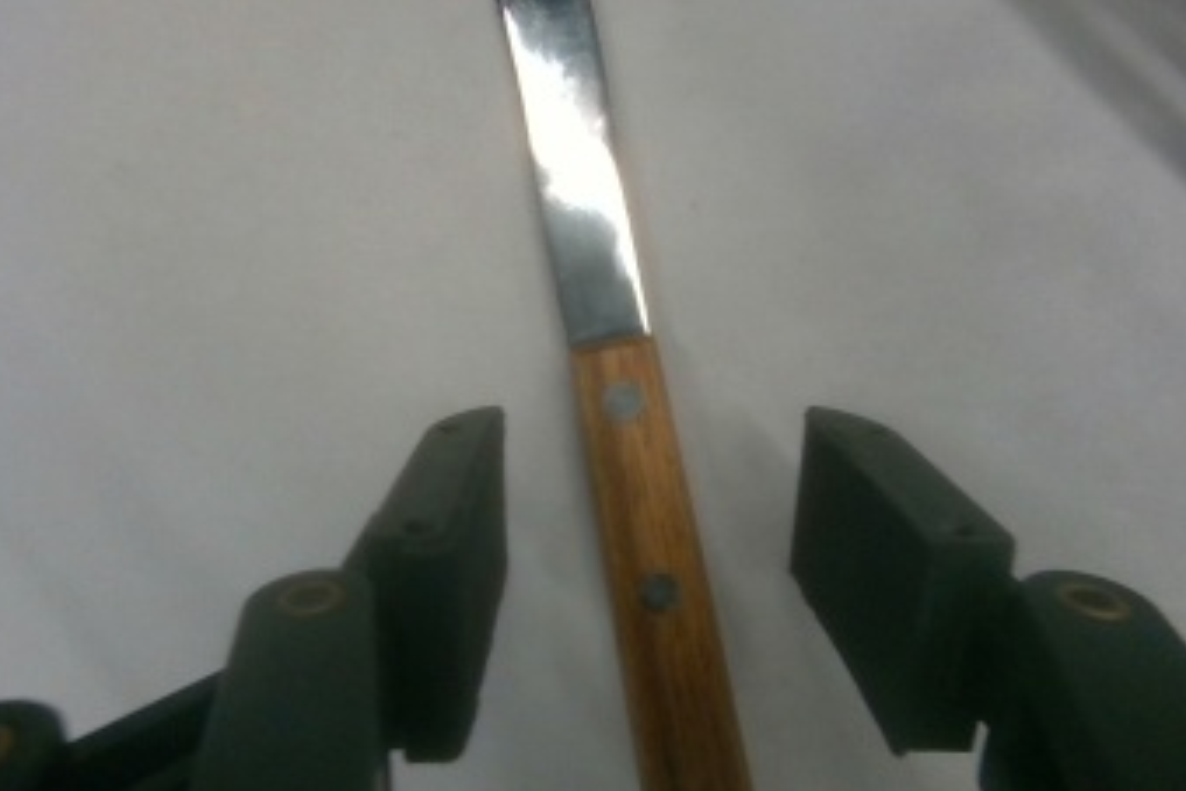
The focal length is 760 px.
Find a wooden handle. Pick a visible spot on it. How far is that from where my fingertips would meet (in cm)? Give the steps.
Where the fingertips would meet: pixel (643, 457), depth ~ 11.2 cm
Wooden handle: pixel (690, 747), depth ~ 10.4 cm
Ahead = object depth - fingertip depth = 10.4 - 11.2 = -0.8 cm
Right of the fingertips ~ 0.6 cm
Down from the fingertips ~ 3.9 cm
Straight-line distance = sqrt(ahead**2 + right**2 + down**2) = sqrt((-0.8)**2 + 0.6**2 + 3.9**2) = 4.0 cm
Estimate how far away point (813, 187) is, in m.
0.123
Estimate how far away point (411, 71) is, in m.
0.129
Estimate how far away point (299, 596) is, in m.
0.065
